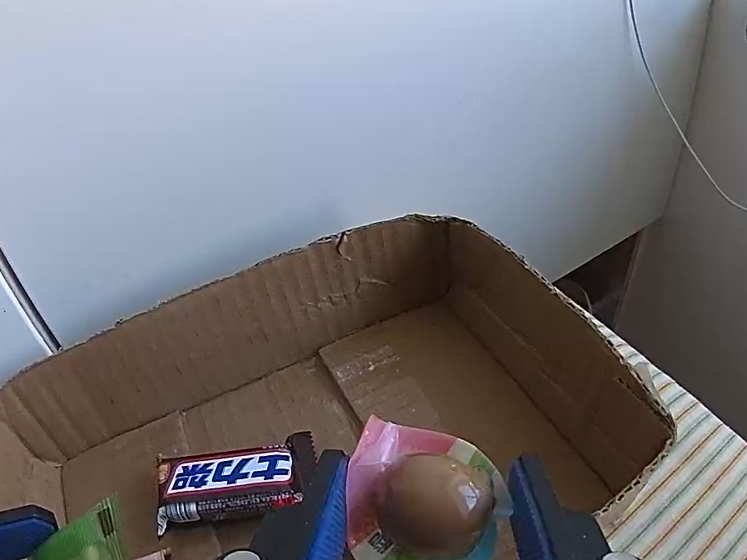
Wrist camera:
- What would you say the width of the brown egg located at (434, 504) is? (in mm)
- Edge to edge, the brown egg located at (434, 504) spans 27 mm.
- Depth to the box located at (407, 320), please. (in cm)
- The range from the camera to the box located at (407, 320) is 28.2 cm.
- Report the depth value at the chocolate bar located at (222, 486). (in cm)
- The chocolate bar located at (222, 486) appears at a camera distance of 19.2 cm.
